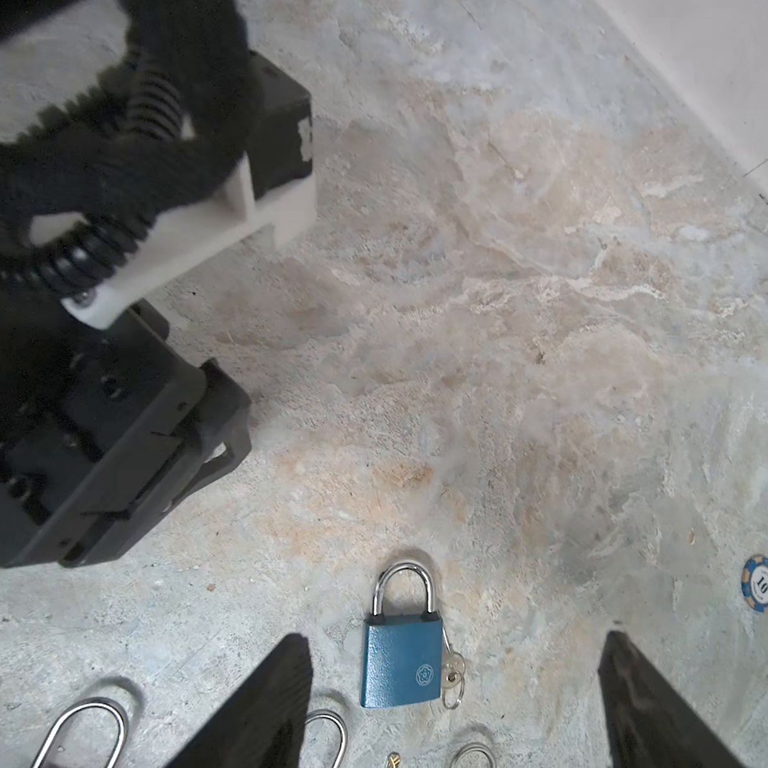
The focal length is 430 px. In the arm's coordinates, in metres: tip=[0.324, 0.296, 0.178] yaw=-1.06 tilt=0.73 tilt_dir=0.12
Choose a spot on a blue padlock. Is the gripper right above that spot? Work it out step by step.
Blue padlock: pixel (400, 638)
Spot straight below the gripper: (348, 567)
Error right in the picture ≈ 0.027 m
Error up in the picture ≈ -0.034 m
Picture right, in the arm's axes = (cos(yaw), sin(yaw)) = (cos(-1.06), sin(-1.06)) = (0.489, -0.872)
Picture up, in the arm's axes = (-sin(yaw), cos(yaw)) = (0.872, 0.489)
Move = error right × picture right + error up × picture up = 0.027 × (0.489, -0.872) + (-0.034) × (0.872, 0.489) = (-0.016, -0.040) m
Target = tip + move = (0.324, 0.296) + (-0.016, -0.040) = (0.308, 0.256) m
Length of the move = √((-0.016)² + (-0.040)²) = 0.043 m
Lined up (within 0.02 m)? 0.043 ≥ 0.02, so no
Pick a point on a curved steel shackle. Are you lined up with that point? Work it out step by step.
Curved steel shackle: pixel (97, 702)
Spot straight below the gripper: (348, 567)
Error right in the picture ≈ -0.113 m
Error up in the picture ≈ -0.050 m
Picture right, in the arm's axes = (cos(yaw), sin(yaw)) = (cos(-1.06), sin(-1.06)) = (0.489, -0.872)
Picture up, in the arm's axes = (-sin(yaw), cos(yaw)) = (0.872, 0.489)
Move = error right × picture right + error up × picture up = -0.113 × (0.489, -0.872) + (-0.050) × (0.872, 0.489) = (-0.099, 0.074) m
Target = tip + move = (0.324, 0.296) + (-0.099, 0.074) = (0.225, 0.370) m
Length of the move = √((-0.099)² + 0.074²) = 0.124 m
Lined up (within 0.02 m)? 0.124 ≥ 0.02, so no
